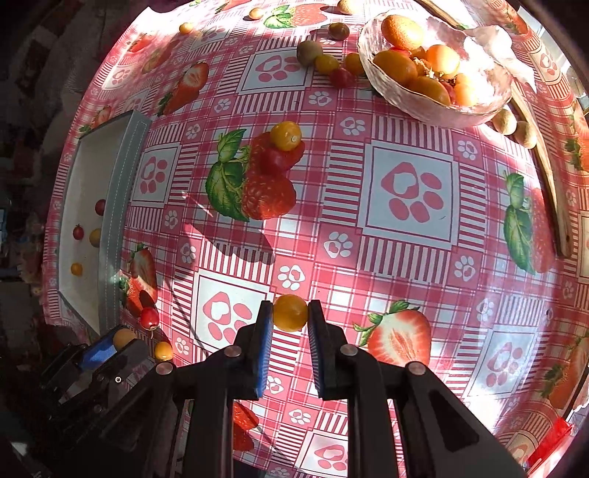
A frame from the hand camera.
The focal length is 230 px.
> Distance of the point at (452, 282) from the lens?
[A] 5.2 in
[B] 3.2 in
A
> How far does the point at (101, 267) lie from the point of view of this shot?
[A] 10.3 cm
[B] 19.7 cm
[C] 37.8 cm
B
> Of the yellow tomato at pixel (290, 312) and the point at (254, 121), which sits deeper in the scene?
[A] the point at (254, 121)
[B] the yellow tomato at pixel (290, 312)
A
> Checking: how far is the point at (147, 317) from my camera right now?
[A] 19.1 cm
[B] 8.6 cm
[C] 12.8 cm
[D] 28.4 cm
A
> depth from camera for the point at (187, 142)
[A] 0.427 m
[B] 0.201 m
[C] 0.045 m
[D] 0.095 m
B
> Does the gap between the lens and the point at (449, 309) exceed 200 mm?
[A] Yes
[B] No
B
